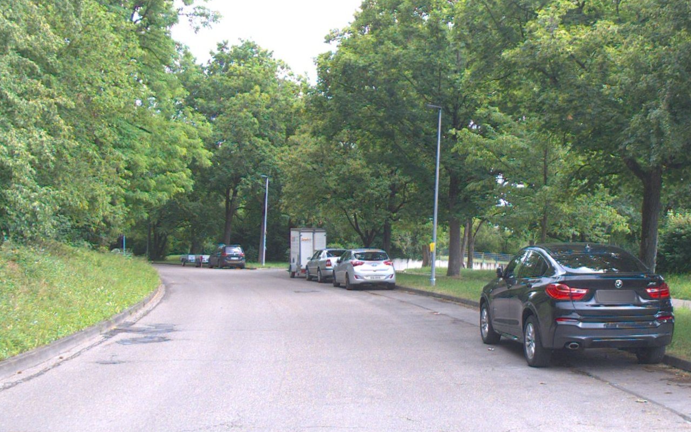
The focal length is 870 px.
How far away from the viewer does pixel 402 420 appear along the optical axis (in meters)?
7.77

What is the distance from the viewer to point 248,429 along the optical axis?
7.53 metres

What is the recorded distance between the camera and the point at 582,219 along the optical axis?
956 inches

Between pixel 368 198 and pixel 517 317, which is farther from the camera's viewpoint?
pixel 368 198

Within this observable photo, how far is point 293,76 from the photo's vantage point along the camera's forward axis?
68634 millimetres

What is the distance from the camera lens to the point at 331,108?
32.8 metres

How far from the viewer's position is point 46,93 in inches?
932

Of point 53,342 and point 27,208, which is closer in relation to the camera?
point 53,342

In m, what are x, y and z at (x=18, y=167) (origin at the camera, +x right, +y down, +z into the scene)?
(-6.08, -0.86, 16.91)

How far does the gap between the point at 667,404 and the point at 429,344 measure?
6102mm

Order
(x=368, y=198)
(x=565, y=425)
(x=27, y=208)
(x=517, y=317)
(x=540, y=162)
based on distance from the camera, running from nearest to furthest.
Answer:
(x=565, y=425) < (x=517, y=317) < (x=27, y=208) < (x=540, y=162) < (x=368, y=198)

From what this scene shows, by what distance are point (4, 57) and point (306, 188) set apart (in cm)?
2750

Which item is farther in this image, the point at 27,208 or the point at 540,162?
the point at 540,162

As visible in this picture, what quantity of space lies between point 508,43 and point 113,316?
983 cm

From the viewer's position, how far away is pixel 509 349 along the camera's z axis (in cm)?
1362

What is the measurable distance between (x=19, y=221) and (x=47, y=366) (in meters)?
6.44

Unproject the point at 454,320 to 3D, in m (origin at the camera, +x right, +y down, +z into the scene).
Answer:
(2.46, 2.25, 19.63)

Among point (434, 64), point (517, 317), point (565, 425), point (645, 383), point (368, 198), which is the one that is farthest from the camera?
point (368, 198)

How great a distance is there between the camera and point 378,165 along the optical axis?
36.2 metres

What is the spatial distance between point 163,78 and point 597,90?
29.1 meters

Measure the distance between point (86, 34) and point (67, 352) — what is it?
15.1 m

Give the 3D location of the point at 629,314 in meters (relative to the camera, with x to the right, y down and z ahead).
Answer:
(3.67, 1.21, 11.05)

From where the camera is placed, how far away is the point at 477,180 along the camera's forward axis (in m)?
31.2
